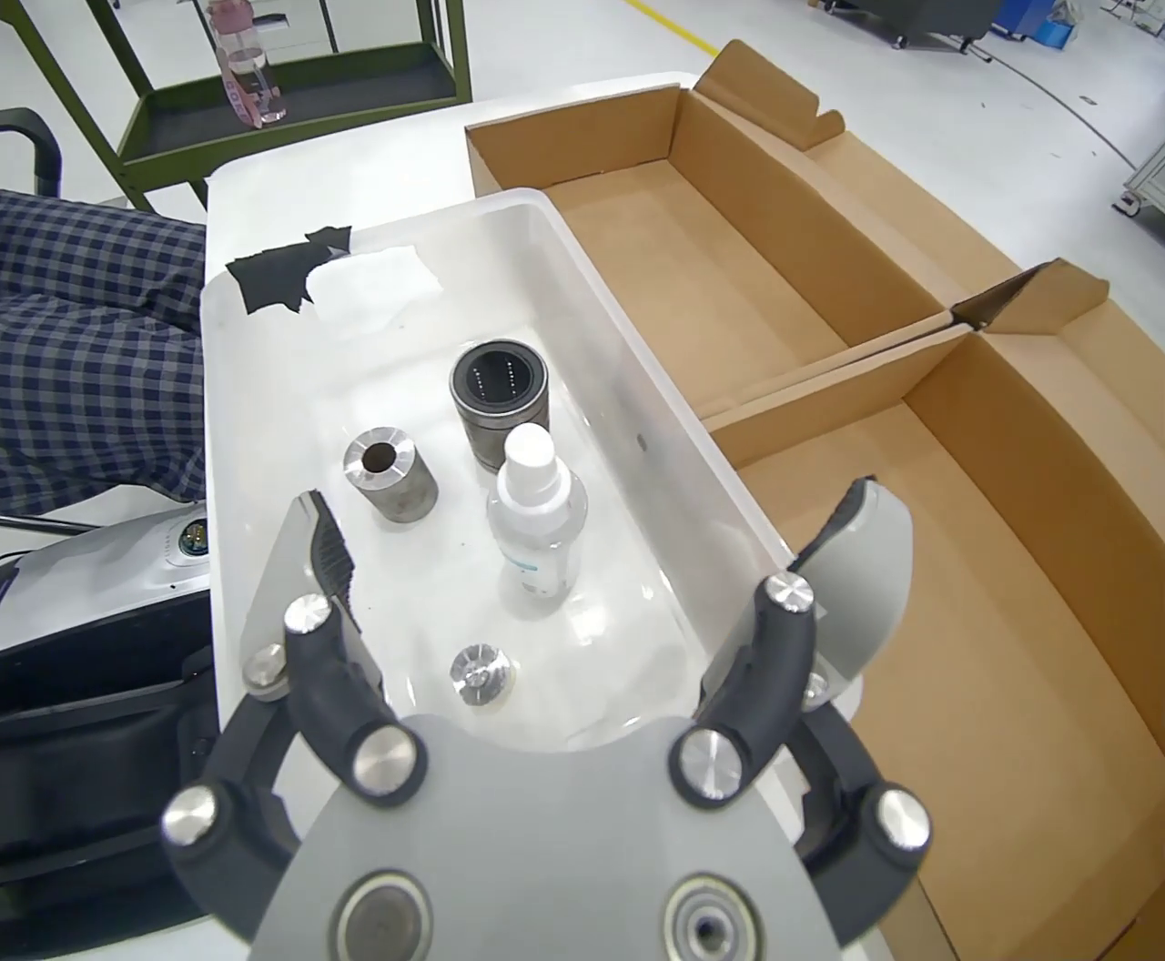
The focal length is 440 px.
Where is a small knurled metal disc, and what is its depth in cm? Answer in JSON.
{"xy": [483, 674], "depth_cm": 18.7}
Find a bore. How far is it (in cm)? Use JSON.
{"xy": [380, 457], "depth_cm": 22.9}
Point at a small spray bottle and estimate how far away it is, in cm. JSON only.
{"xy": [536, 520], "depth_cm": 14.8}
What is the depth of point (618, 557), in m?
0.25
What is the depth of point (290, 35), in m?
1.26
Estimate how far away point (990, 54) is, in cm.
210.6
